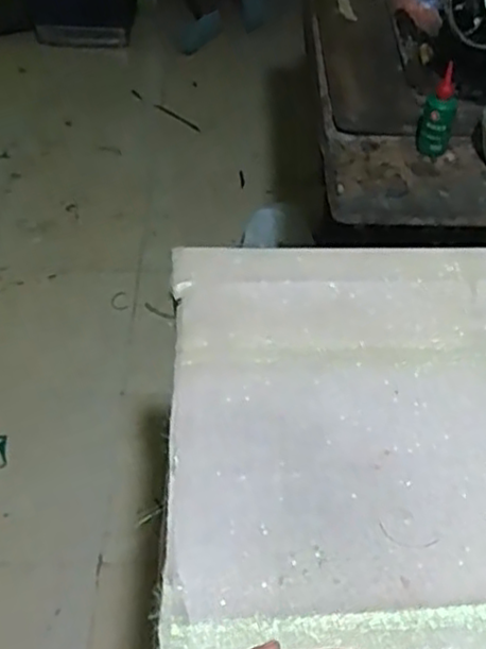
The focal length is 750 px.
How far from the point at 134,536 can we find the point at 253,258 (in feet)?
2.53

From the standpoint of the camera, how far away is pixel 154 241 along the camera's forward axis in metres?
2.13

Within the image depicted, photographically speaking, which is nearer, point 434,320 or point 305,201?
point 434,320

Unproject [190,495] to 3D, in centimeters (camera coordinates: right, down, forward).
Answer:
(-4.5, 14.7, 63.7)

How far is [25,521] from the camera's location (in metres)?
1.44

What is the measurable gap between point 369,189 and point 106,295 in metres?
1.06

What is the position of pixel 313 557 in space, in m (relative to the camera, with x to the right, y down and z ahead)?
(0.058, 0.190, 0.600)

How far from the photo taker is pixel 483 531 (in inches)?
24.02

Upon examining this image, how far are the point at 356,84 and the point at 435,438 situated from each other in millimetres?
565

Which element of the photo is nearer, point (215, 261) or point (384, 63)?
point (215, 261)

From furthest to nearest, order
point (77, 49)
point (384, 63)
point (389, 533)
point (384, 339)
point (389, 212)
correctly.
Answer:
point (77, 49)
point (384, 63)
point (389, 212)
point (384, 339)
point (389, 533)

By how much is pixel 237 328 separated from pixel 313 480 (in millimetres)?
194

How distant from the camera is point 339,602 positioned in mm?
571

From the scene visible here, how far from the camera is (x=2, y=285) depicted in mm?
1879

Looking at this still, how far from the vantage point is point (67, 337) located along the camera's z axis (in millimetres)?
1775

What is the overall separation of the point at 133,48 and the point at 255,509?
2.30 metres

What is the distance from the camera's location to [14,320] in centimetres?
180.9

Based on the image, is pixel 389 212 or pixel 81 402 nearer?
pixel 389 212

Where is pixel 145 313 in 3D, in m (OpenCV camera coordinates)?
(-0.232, -0.024, 1.806)

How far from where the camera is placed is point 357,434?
0.68 metres

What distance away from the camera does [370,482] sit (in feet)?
2.12

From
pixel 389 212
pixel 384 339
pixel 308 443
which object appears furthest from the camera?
pixel 389 212

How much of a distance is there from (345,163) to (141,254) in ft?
3.86
